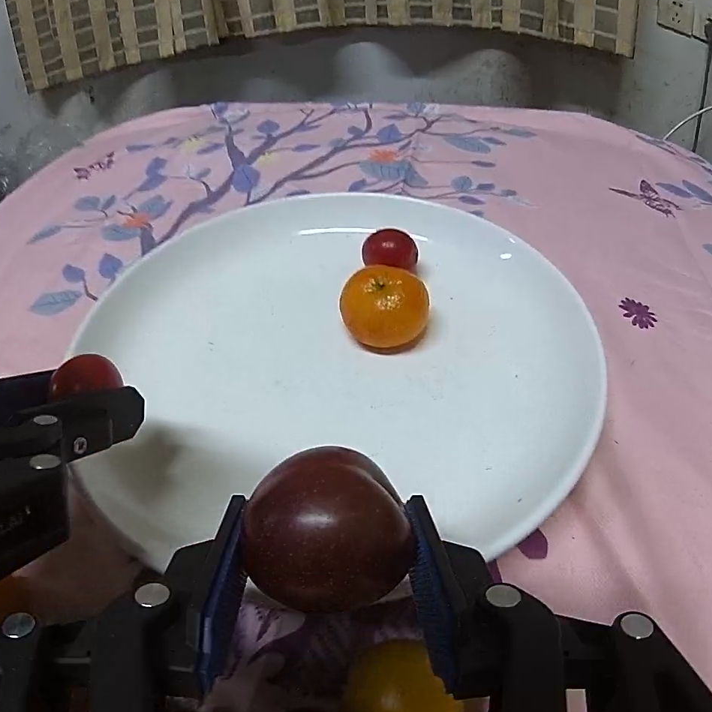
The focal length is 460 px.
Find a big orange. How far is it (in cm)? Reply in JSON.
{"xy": [386, 301], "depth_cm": 21.0}
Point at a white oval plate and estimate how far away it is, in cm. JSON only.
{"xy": [244, 363], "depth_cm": 23.3}
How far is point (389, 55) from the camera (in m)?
0.77
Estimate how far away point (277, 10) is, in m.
0.62
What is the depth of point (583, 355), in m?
0.18
